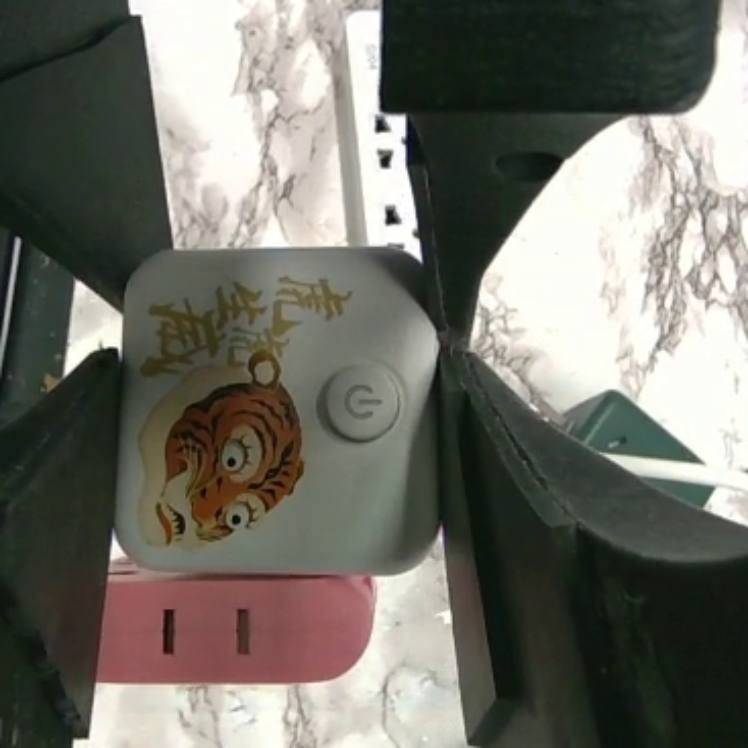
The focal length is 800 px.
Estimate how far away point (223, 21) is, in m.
0.446
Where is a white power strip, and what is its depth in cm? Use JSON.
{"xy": [374, 137], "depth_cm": 39.5}
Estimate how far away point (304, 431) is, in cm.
13.5
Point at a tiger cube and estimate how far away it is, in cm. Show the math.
Position in the image: (278, 433)
Edge pixels: (278, 249), (278, 573)
Apparent size = 573 - 249 = 324 px
Real size ≈ 5.5 cm
Distance from the camera = focal length · real size / apparent size = 800 · 5.5 / 324 = 13.6 cm
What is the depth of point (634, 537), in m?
0.063
